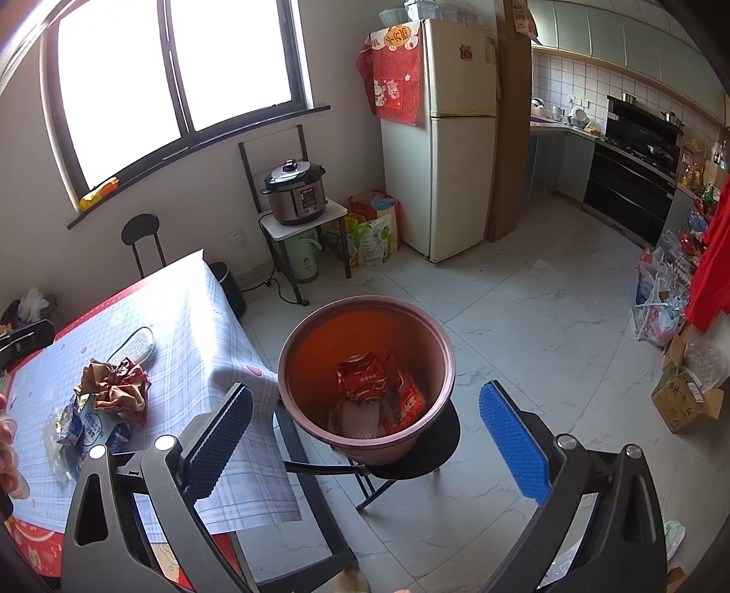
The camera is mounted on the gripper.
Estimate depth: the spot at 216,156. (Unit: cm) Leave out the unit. 114.6
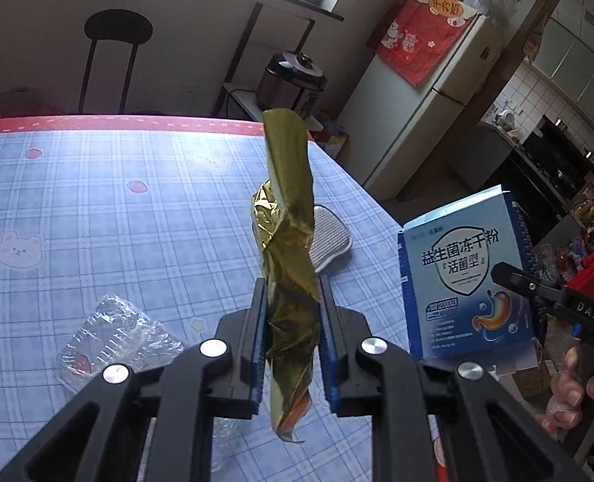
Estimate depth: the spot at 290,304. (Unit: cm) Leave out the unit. 10.4
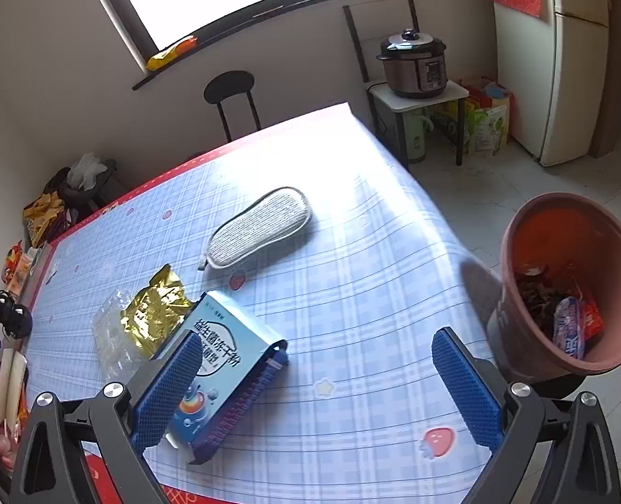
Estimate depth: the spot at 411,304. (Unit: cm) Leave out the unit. 24.0
